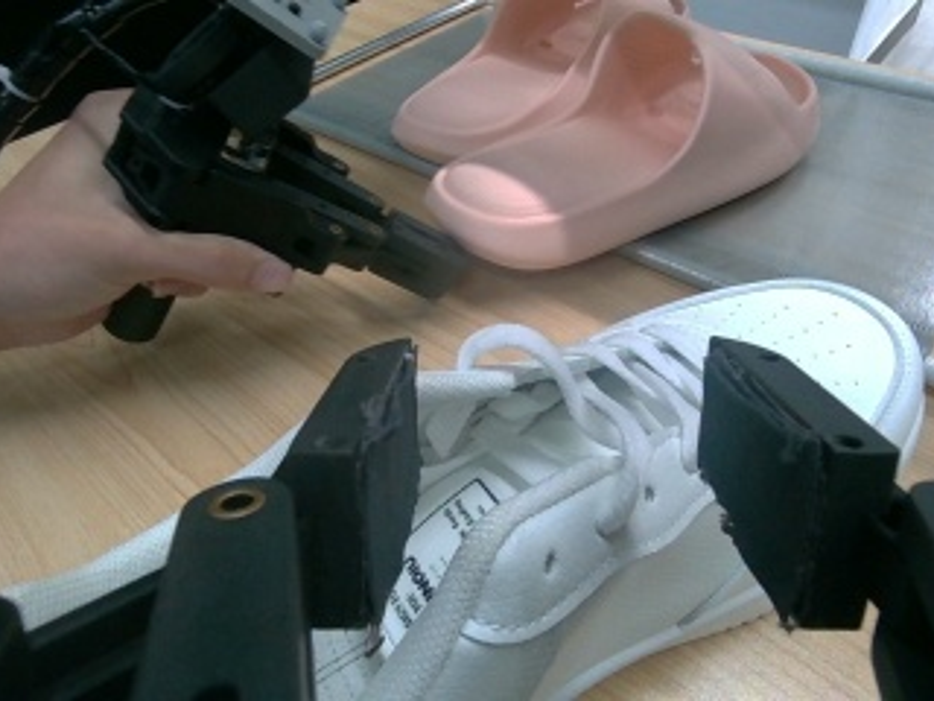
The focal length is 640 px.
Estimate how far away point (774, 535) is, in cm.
8.0
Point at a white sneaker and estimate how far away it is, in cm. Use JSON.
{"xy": [573, 568], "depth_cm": 11.6}
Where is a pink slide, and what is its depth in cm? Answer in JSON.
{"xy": [526, 202], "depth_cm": 29.6}
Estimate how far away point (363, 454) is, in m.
0.072
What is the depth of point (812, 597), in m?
0.075
